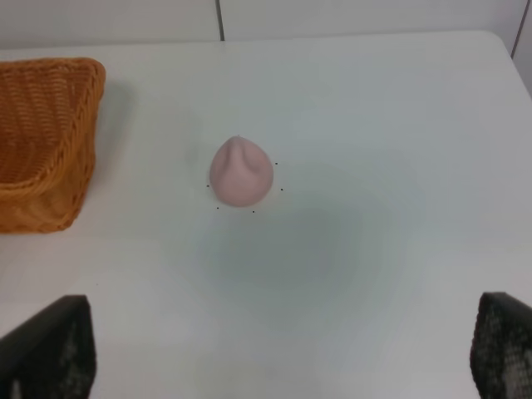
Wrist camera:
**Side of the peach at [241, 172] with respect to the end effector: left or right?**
left

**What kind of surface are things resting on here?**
They are on a plain, smooth white surface, like a tabletop.

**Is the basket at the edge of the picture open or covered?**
The part of the basket in view is open, with no lid on it.

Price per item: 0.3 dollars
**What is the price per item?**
0.3 dollars

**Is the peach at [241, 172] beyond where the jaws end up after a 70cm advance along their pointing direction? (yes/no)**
no

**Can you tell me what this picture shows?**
A small pink, rounded object with a pointed top sits on a white surface, with part of a brown woven basket at the left and dark gripper tips in the lower corners.

